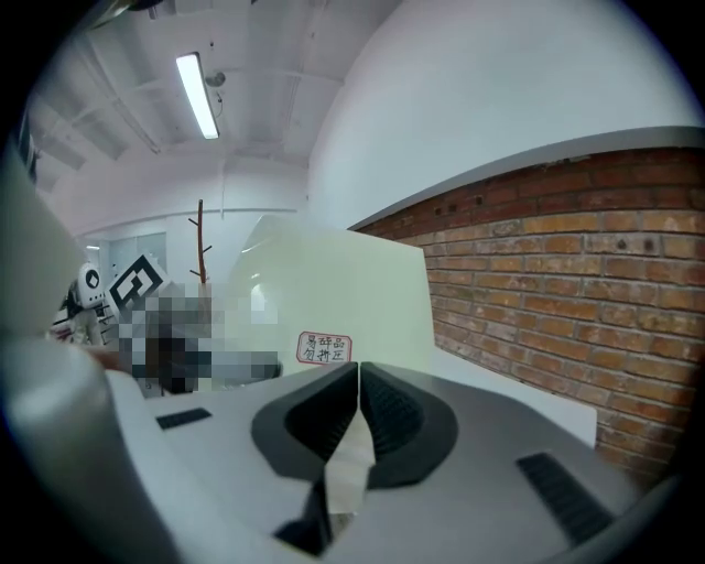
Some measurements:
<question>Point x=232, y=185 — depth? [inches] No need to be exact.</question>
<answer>Roughly 86 inches.</answer>
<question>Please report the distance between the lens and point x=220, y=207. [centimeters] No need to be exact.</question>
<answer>About 215 centimeters.</answer>
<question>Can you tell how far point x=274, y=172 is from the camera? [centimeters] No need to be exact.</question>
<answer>About 249 centimeters.</answer>
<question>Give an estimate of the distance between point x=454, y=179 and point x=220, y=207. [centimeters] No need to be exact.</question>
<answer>Straight line: 321 centimeters.</answer>
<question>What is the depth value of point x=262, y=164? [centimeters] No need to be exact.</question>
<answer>Close to 237 centimeters.</answer>
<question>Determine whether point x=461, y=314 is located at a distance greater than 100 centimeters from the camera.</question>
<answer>no</answer>
